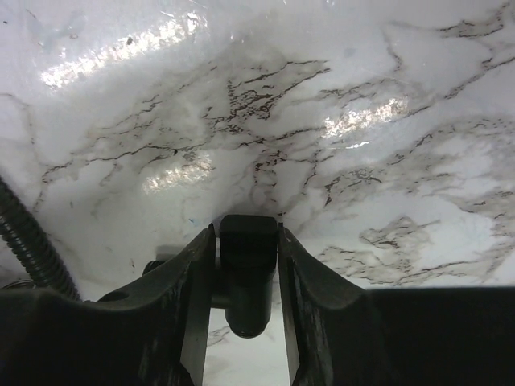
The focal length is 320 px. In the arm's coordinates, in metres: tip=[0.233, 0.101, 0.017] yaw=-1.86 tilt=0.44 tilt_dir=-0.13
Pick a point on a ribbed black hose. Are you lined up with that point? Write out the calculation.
Ribbed black hose: pixel (22, 232)
Going straight down, the gripper lands at: (246, 236)
Error right in the image ≈ -0.110 m
Error up in the image ≈ 0.001 m
Image right, in the arm's axes = (cos(yaw), sin(yaw)) = (cos(-1.86), sin(-1.86)) = (-0.285, -0.958)
Image up, in the arm's axes = (-sin(yaw), cos(yaw)) = (0.958, -0.285)
Move = error right × image right + error up × image up = -0.110 × (-0.285, -0.958) + 0.001 × (0.958, -0.285) = (0.032, 0.105) m
New position = tip + move = (0.233, 0.101) + (0.032, 0.105) = (0.265, 0.206) m
Distance to move = √(0.032² + 0.105²) = 0.110 m
Lined up (within 0.02 m)? 0.110 ≥ 0.02, so no
